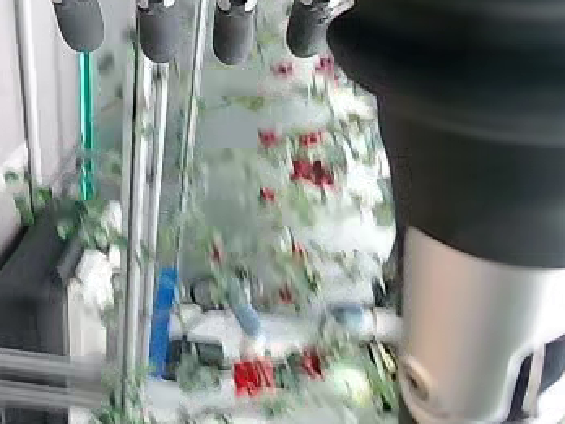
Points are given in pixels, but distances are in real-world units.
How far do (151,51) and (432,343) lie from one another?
156mm

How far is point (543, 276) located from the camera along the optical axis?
73mm

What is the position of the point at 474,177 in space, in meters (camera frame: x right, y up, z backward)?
(0.024, 0.004, -0.068)

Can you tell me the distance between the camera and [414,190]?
0.250 ft

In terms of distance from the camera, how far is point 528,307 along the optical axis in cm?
7.7

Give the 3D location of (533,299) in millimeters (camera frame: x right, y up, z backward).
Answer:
(34, -12, -76)

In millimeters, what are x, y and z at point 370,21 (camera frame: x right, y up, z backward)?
(11, 24, -66)

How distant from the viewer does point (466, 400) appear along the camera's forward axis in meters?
0.09

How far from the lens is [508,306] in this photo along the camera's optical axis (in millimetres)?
77

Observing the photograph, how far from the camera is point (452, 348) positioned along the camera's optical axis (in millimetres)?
85

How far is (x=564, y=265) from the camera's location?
72 mm

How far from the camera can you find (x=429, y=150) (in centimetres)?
7.1

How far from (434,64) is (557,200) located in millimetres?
23

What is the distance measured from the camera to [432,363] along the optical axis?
8.9 centimetres
